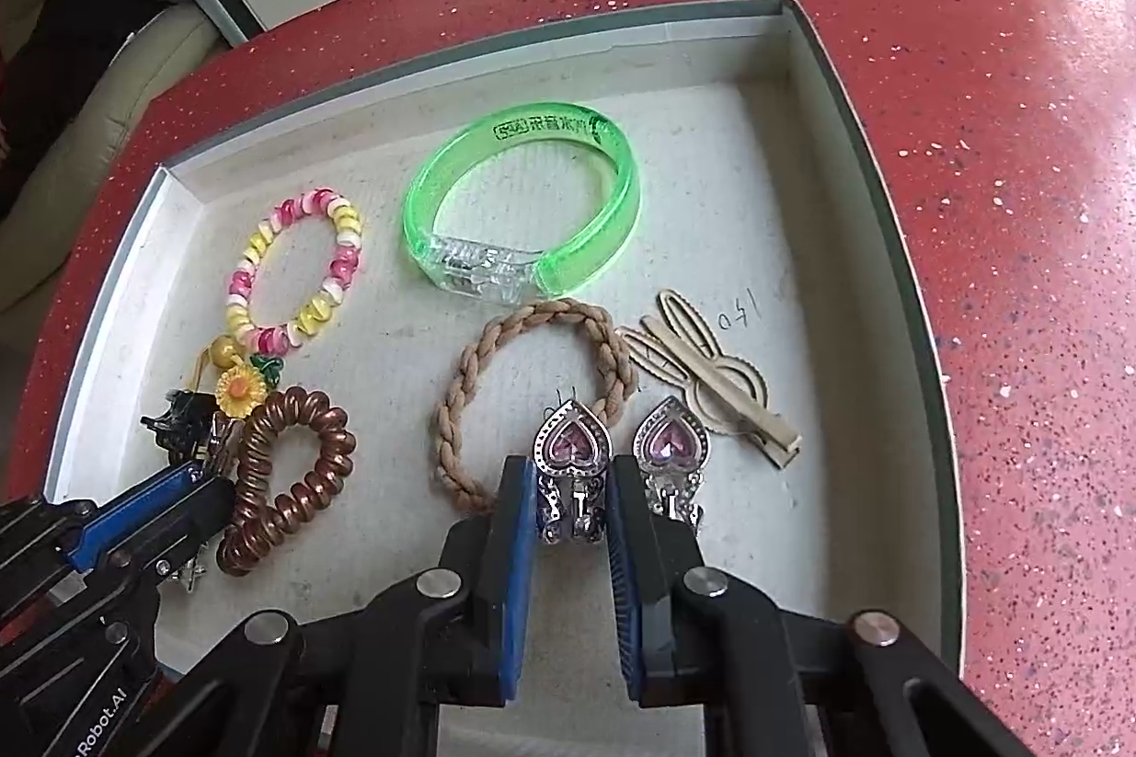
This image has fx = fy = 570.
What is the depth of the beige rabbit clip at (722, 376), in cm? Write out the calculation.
Physical size ≈ 1.8 cm
Endpoints: (689, 410), (741, 358)
Apparent size = √((741 − 689)² + (410 − 358)²) = 74 px
Distance from the camera = focal length × physical size / apparent size = 570 × 1.8 / 74 = 13.9 cm
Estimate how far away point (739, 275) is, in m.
0.146
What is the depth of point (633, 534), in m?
0.091
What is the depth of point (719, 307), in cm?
14.4
